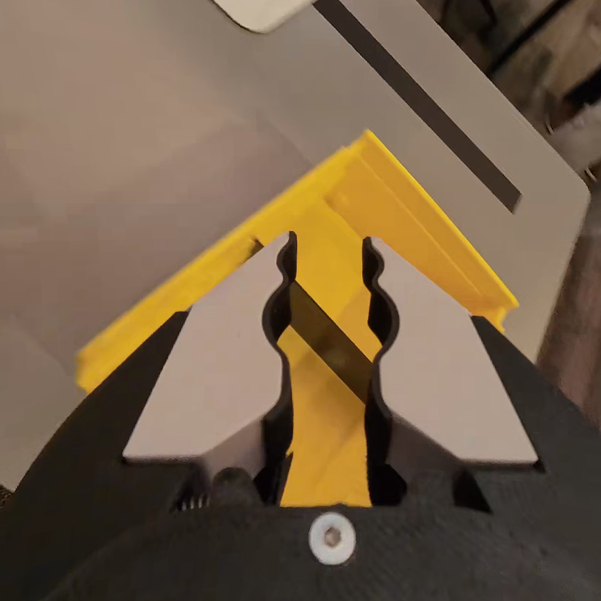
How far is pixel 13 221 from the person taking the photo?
0.316 meters

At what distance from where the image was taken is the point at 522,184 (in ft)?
1.802

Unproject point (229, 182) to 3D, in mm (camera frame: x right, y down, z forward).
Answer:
(-69, -121, 386)

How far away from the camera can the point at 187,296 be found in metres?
0.266

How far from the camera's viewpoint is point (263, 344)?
0.087 metres

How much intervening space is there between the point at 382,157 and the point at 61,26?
1.065 ft

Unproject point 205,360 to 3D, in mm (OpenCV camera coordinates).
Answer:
(-20, 12, 84)

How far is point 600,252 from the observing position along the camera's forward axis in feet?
5.647

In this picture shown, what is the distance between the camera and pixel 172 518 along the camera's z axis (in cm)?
5.5

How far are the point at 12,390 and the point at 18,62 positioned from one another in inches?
10.93

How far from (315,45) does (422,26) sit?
21.4 cm

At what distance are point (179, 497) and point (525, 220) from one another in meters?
0.606

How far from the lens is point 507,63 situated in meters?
1.809

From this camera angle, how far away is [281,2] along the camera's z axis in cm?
45.5

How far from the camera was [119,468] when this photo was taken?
0.066 m

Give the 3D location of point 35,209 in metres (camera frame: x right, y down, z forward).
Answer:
(-0.211, -0.076, 0.323)
